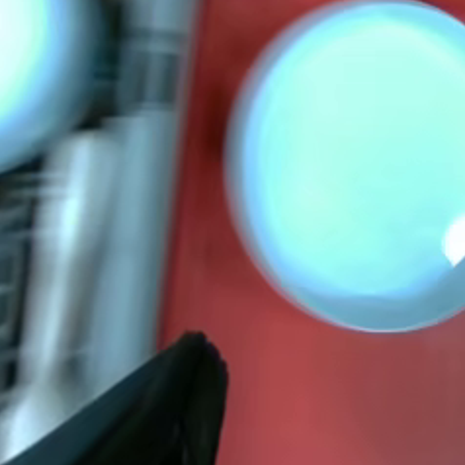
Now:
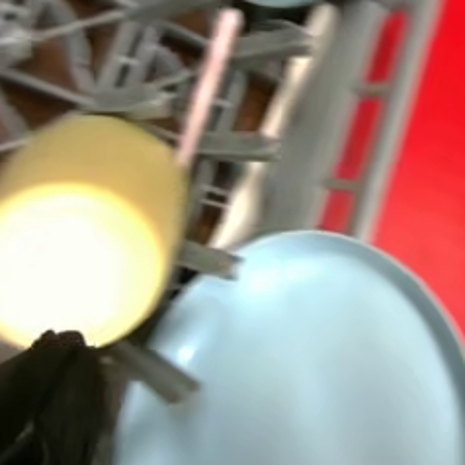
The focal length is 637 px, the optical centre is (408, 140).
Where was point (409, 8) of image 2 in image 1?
[149, 125]
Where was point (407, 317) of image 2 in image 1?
out of view
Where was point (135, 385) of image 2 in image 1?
out of view
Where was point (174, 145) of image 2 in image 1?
out of view
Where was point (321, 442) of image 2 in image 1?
out of view
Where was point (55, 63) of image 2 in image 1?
out of view
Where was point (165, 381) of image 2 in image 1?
out of view
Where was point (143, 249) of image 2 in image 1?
out of view
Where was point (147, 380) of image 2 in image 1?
out of view
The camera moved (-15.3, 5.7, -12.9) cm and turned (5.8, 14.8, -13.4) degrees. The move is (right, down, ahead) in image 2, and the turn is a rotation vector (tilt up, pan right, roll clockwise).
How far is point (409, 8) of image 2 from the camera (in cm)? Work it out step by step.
Match in image 1: (149, 125)
Lens distortion: small
Without the rotation = (149, 125) rotated by (-5.8, -14.8, 13.4) degrees = (-63, 102)
Shift in x = -63 - 409 = -472 px
Pixels from centre = -63 - 408 = -471 px
Depth = (focal length * move right - pixels from centre * move ahead) / shift = (637 * (-15.3) - (-471) * (-12.9)) / (-472) = (-9746.1 - 6075.9) / (-472) = -15822 / (-472) = 33.5 cm
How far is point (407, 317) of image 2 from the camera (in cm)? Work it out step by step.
Match in image 1: out of view, so can't triangulate
Estimated depth ≈ 26.4 cm
